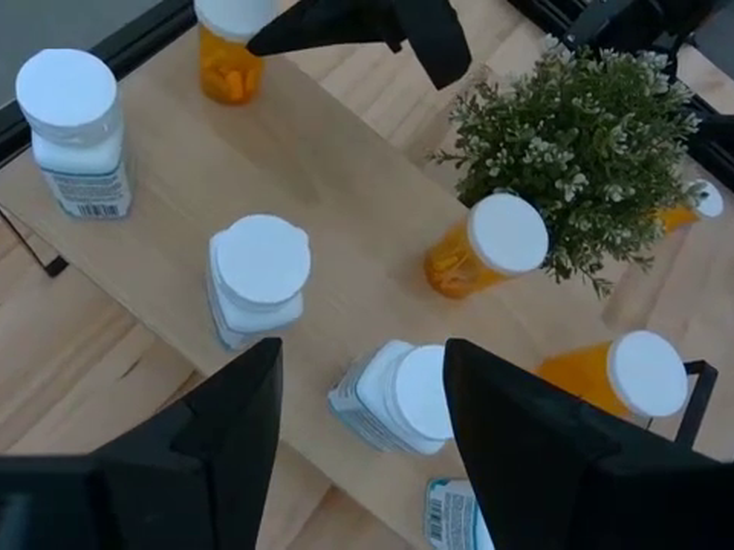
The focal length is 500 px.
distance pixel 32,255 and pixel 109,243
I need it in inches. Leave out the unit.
6.5
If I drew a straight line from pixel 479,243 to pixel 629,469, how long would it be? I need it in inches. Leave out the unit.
8.4
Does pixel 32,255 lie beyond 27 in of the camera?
No.
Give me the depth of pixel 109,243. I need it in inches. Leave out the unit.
10.2
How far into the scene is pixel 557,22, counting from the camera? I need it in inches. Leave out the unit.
26.0
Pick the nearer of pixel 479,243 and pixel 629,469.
pixel 629,469
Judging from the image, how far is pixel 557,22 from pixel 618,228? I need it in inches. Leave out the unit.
16.9
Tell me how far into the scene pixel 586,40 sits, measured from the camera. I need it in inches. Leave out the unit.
25.2
